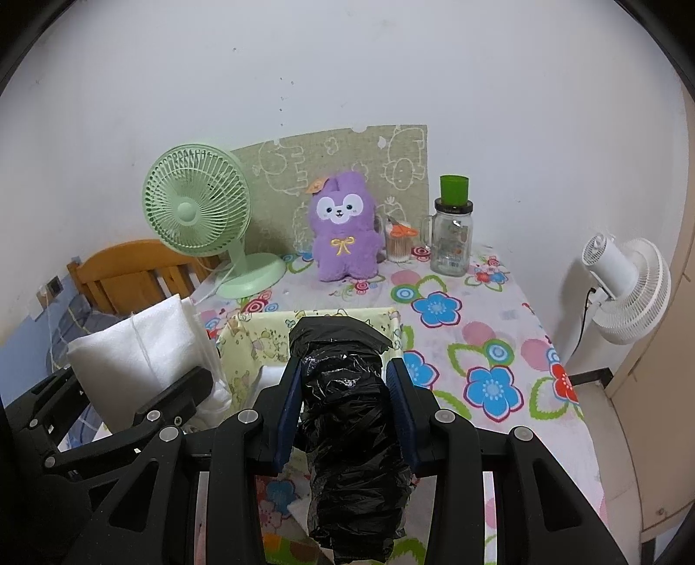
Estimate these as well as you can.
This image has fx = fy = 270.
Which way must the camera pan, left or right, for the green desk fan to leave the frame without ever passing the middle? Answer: Right.
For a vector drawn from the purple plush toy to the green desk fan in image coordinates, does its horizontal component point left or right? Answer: Left.
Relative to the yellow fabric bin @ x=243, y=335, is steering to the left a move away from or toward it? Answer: Toward.
